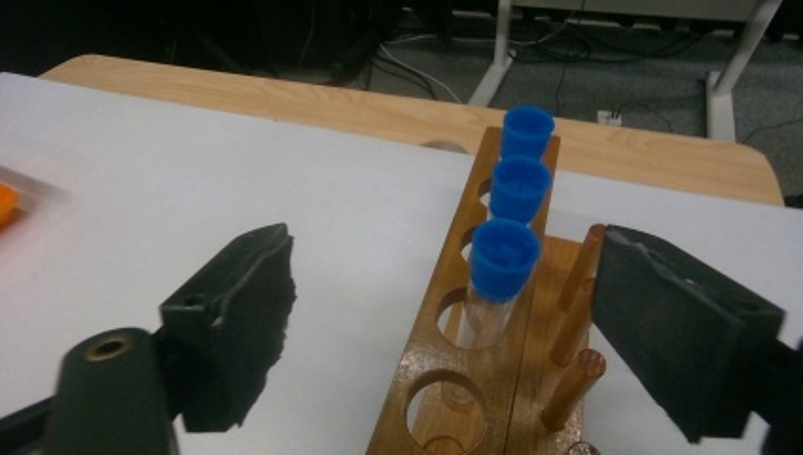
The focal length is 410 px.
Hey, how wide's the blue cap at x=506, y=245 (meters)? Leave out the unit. 0.015
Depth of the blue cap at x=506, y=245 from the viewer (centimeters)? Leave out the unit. 10.4
